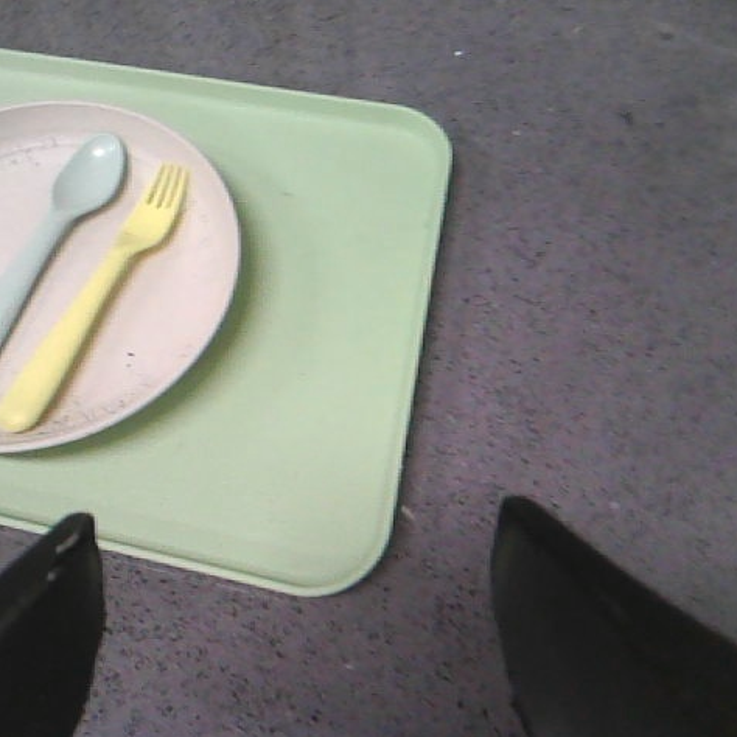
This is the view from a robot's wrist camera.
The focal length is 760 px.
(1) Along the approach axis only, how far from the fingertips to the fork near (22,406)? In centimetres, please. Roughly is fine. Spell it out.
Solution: twenty-two centimetres
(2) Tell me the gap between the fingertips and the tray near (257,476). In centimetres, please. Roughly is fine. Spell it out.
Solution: twenty-two centimetres
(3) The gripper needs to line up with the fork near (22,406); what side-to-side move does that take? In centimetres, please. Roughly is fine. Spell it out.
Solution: left thirteen centimetres
